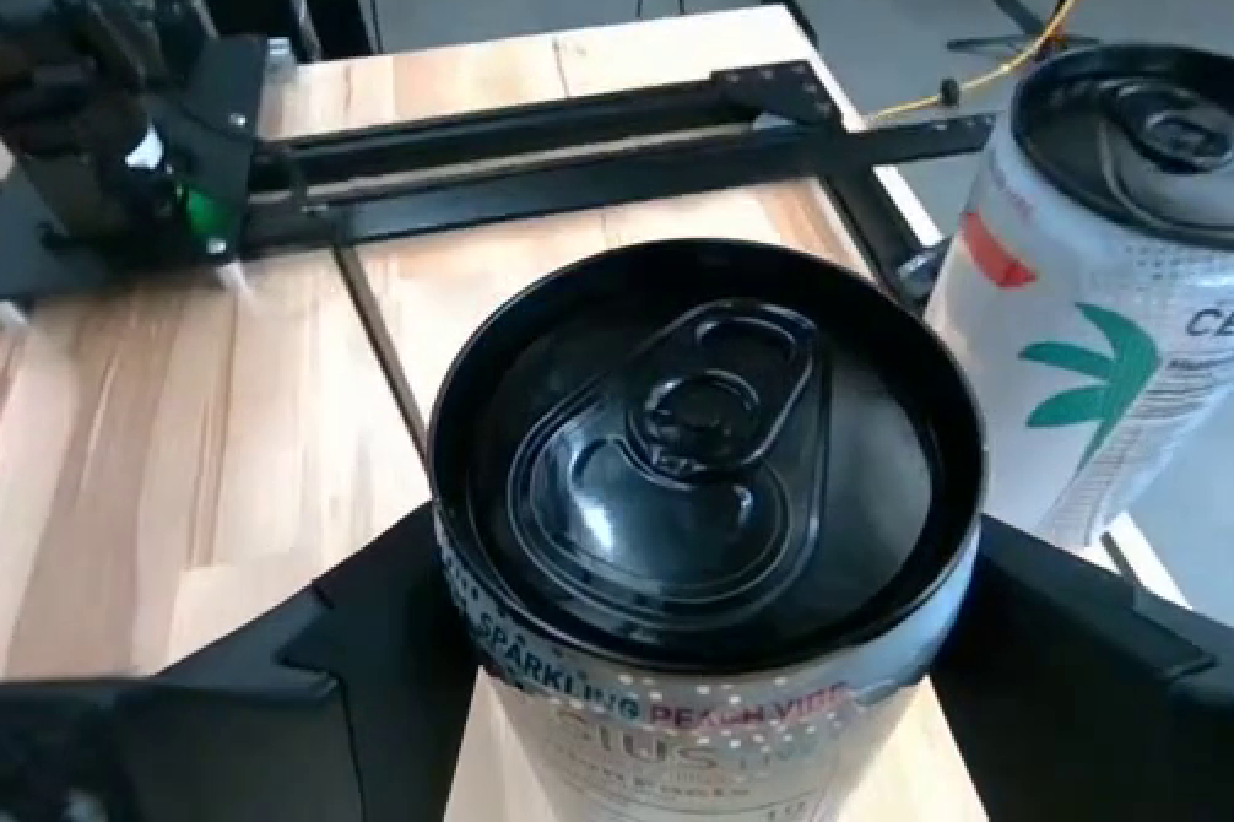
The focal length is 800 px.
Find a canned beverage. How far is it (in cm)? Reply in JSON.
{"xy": [707, 437], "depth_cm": 7.8}
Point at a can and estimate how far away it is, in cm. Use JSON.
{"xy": [1176, 187], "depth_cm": 12.3}
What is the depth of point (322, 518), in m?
0.316
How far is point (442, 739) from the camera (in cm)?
8.0
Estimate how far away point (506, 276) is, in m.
0.400
